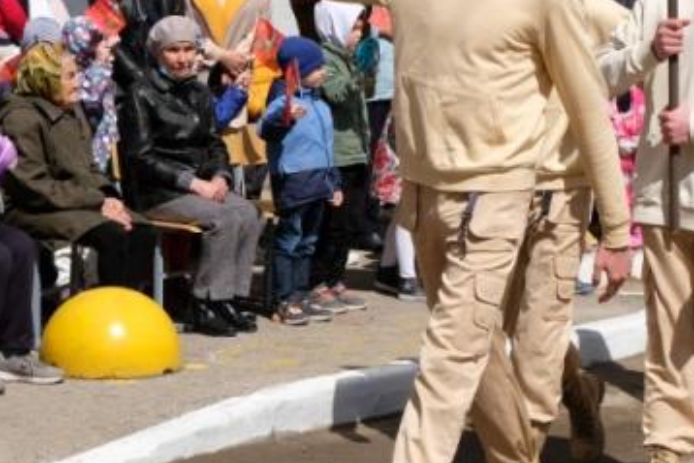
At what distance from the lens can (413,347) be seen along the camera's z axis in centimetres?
1196

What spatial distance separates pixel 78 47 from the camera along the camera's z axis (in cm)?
1233

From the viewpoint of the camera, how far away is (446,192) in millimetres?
7859

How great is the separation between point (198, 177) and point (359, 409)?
2008mm

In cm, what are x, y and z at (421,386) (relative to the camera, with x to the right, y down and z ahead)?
(22, 46, 772)

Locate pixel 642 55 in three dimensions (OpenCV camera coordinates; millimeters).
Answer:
(982, -586, 8708)

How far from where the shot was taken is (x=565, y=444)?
408 inches

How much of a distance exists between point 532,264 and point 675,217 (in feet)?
1.67

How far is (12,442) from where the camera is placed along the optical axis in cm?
964

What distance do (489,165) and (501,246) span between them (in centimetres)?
25

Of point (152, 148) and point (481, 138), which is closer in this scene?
point (481, 138)

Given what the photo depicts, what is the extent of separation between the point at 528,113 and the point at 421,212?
1.46 feet

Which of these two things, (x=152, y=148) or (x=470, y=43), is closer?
(x=470, y=43)

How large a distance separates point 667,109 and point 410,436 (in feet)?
5.73

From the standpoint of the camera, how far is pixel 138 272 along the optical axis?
471 inches

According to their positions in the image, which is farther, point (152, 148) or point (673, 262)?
point (152, 148)

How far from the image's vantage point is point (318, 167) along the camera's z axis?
12842 mm

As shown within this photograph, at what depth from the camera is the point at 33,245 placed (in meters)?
11.1

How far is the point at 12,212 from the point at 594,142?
4.30 metres

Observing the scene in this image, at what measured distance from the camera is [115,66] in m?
12.5

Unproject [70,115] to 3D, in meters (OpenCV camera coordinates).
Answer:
(-1.23, -0.52, 11.72)
